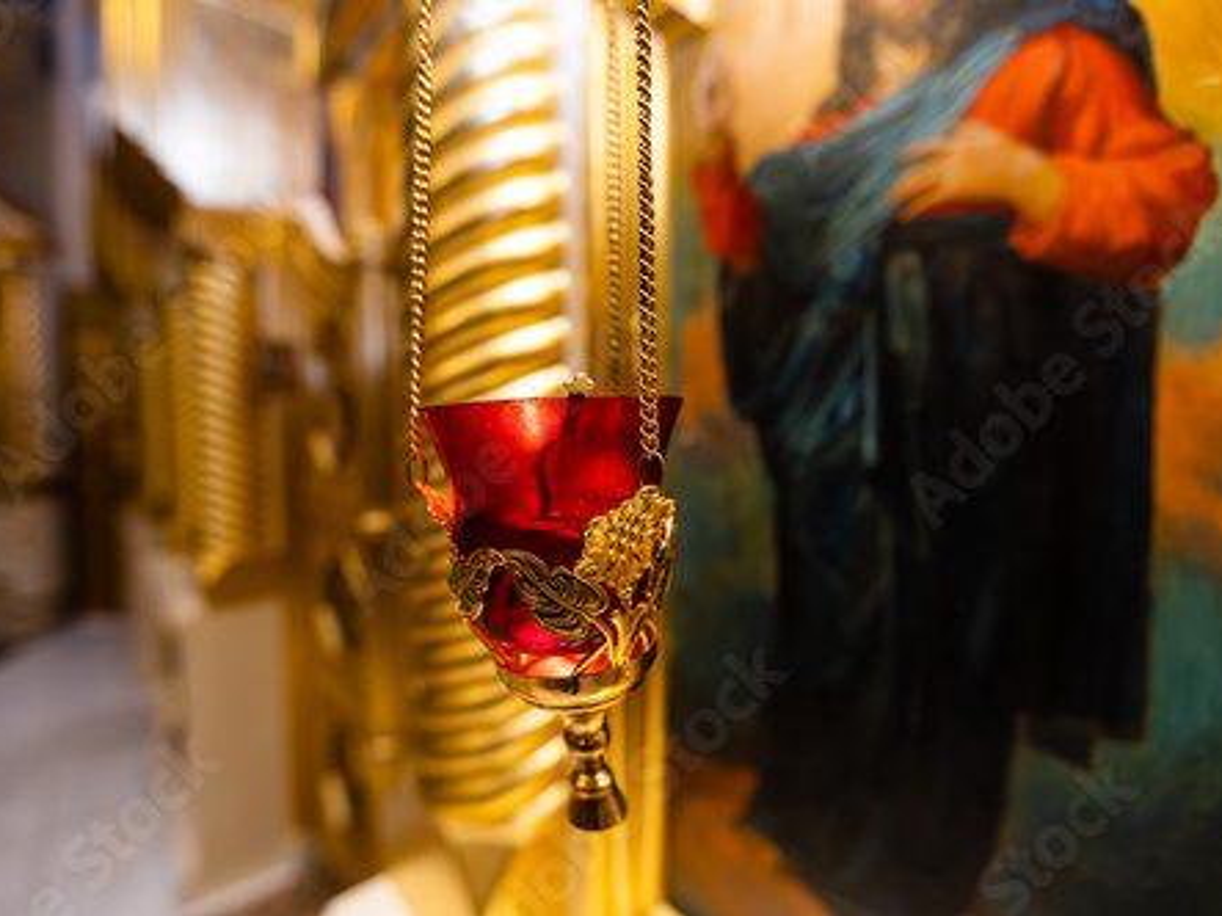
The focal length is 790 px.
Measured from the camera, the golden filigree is 24.7 centimeters away.
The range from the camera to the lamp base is 28.0 centimeters.
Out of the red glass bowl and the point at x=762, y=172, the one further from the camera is the point at x=762, y=172.
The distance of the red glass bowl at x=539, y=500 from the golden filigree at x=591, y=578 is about 3.2 centimeters.
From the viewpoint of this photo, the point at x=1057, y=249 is 28.2 centimeters away.
